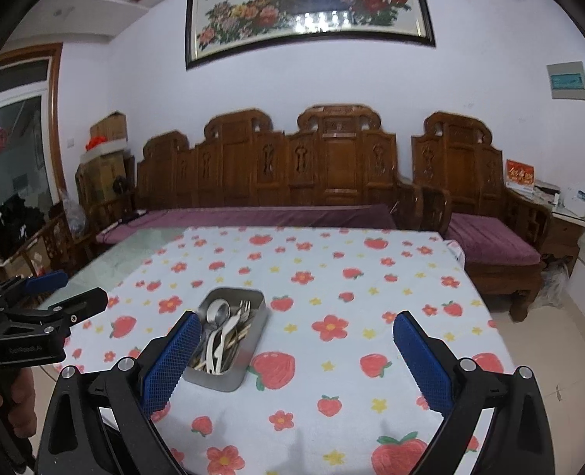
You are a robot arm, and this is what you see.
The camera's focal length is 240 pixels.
please estimate depth for the point at <168, 342>
Report lengths in cm.
8.2

Distance from the point at <356, 81> to the tray located at <253, 342>? Report lengths in cm.
152.4

how far the point at <400, 375> from the point at <272, 243>
Report lengths in cm.
56.6

How far off is the tray located at <253, 342> from whoever took this picture? Report lengths in cm.
38.4

